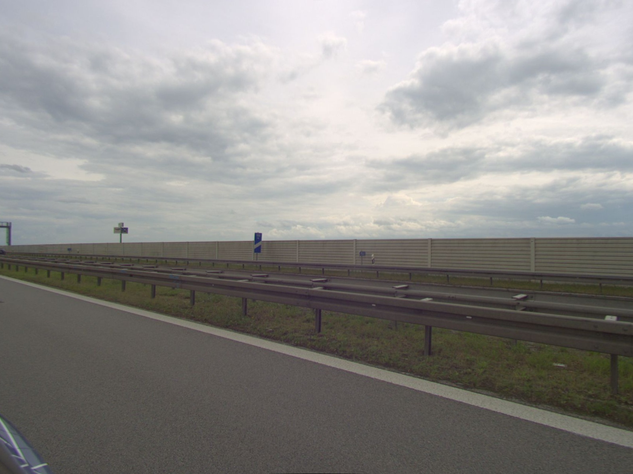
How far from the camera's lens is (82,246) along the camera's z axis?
189ft

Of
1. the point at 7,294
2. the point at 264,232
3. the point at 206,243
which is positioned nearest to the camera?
the point at 7,294

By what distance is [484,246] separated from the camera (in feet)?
62.3

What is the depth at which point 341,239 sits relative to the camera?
25011mm

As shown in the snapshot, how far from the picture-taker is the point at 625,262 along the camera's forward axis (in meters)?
15.3

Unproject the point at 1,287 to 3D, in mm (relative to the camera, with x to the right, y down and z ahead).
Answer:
(-10883, 1710, 13763)

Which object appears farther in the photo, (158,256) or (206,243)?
(158,256)

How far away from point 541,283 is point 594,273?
6.44 feet

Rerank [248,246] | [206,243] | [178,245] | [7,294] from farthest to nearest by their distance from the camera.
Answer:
1. [178,245]
2. [206,243]
3. [248,246]
4. [7,294]

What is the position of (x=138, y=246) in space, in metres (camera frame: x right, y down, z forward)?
(-20.18, 1.01, 44.89)

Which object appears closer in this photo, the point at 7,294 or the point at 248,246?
the point at 7,294

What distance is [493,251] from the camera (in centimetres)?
1874

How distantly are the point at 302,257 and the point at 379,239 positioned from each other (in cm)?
647

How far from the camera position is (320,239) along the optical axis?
2620 cm

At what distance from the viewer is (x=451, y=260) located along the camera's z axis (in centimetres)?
2012

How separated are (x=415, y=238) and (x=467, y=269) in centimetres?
424

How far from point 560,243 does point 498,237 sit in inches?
99.9

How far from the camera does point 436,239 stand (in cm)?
2067

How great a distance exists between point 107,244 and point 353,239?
39.7 m

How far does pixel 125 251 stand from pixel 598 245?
46.4 metres

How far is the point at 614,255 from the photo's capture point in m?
15.6

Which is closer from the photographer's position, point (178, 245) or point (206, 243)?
point (206, 243)

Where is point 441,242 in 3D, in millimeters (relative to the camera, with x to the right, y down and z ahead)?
(6500, 269, 20483)
